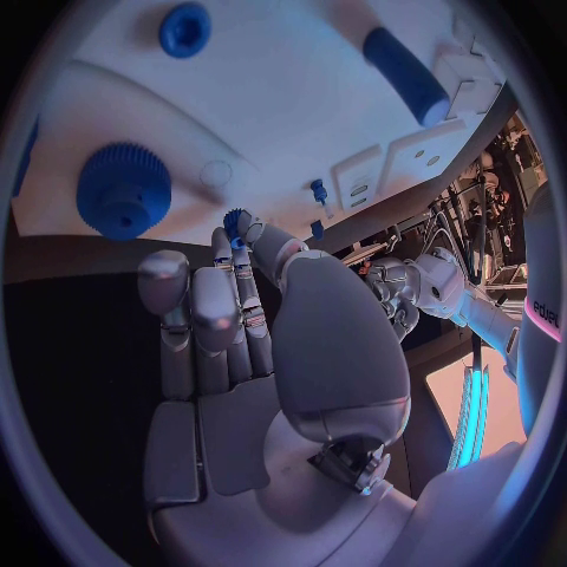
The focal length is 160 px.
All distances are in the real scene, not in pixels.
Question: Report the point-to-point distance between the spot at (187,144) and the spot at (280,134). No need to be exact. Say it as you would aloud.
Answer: five centimetres

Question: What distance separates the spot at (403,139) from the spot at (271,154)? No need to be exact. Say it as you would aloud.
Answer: thirteen centimetres

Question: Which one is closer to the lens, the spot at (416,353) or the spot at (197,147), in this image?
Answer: the spot at (197,147)

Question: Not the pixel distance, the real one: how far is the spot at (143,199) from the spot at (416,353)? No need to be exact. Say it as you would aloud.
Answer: three hundred thirty-seven centimetres

